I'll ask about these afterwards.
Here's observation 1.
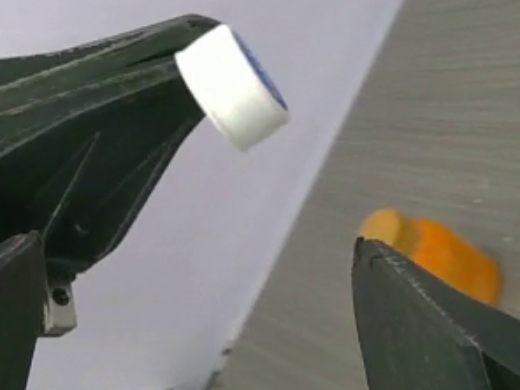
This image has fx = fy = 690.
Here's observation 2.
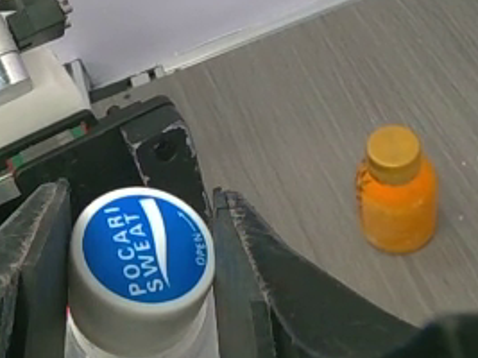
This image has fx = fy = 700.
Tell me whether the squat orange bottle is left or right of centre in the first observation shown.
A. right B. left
A

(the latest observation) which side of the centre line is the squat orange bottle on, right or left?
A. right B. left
A

